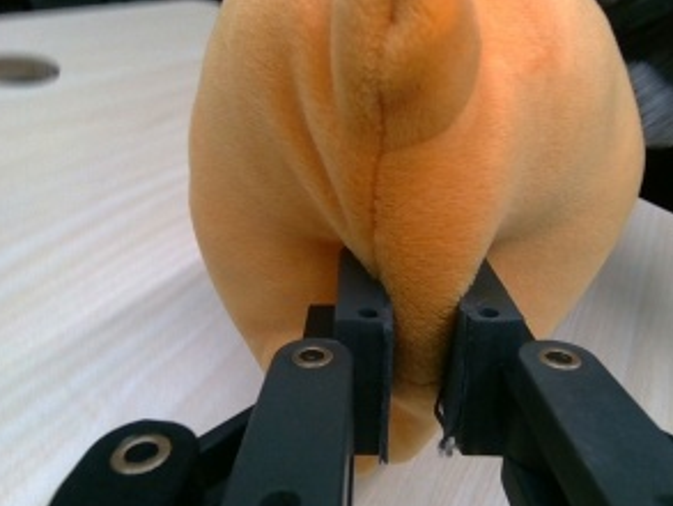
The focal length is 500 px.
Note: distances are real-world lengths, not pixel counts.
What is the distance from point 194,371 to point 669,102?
0.735ft

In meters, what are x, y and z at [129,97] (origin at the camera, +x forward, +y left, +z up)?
(0.345, 0.139, 0.105)

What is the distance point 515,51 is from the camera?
7.6 cm

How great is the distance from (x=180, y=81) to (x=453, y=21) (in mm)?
354

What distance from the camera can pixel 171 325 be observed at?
208 mm

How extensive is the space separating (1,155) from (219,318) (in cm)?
15.8

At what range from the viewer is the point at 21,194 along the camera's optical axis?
25.0 centimetres

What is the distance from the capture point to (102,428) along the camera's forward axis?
17.0 centimetres

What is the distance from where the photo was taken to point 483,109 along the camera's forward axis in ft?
0.238

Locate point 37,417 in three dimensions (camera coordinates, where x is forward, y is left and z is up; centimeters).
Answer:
(16.9, 9.8, -5.4)

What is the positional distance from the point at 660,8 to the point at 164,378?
24.8 cm

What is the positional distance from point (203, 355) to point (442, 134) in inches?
6.10

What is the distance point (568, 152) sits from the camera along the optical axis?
86 millimetres

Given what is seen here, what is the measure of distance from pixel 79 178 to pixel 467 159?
250 mm

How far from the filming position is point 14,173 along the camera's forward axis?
26.1cm

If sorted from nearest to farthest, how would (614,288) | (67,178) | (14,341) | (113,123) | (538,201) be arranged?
1. (538,201)
2. (14,341)
3. (67,178)
4. (614,288)
5. (113,123)

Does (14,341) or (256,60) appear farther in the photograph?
(14,341)

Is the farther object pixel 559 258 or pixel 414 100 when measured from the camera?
pixel 559 258

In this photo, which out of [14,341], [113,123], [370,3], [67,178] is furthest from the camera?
[113,123]

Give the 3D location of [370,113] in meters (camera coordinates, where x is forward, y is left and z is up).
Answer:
(0.070, -0.005, 0.020)

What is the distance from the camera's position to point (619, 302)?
0.916 feet

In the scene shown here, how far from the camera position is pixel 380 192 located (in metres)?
0.077

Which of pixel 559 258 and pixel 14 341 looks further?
pixel 14 341
